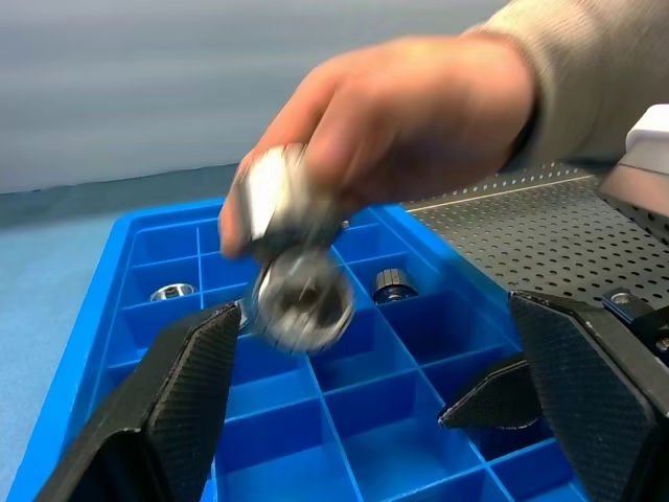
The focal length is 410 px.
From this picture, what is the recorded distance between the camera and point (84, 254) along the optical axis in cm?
39.9

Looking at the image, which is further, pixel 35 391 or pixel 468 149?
pixel 35 391

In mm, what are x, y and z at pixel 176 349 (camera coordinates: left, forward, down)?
(30, 75, 18)

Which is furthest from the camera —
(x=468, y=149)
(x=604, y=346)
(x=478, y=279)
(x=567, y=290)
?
(x=567, y=290)

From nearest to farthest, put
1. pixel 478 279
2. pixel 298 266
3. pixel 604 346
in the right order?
pixel 604 346 < pixel 298 266 < pixel 478 279

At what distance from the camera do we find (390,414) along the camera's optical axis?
0.212 m

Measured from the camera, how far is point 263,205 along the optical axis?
0.419 ft

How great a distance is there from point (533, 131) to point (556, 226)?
11.34 inches

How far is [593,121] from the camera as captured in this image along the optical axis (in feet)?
0.582

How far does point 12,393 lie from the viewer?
0.248 metres

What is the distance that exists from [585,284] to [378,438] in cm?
22.8

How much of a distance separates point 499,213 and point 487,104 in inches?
12.82

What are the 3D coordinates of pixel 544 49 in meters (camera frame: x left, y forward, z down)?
(-0.078, 0.156, -0.079)

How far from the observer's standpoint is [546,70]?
6.16 inches

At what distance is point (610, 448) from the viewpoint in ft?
0.218

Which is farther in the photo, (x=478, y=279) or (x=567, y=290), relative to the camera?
(x=567, y=290)

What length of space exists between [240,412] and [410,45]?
19.8 cm

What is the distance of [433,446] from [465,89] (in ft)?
0.527

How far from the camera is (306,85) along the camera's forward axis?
153mm

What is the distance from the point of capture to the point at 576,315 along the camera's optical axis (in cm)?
7.8

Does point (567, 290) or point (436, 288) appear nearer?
point (436, 288)

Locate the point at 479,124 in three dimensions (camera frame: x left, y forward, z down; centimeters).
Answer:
(-5.2, 15.1, -4.8)

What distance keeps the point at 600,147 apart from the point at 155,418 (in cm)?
21.1
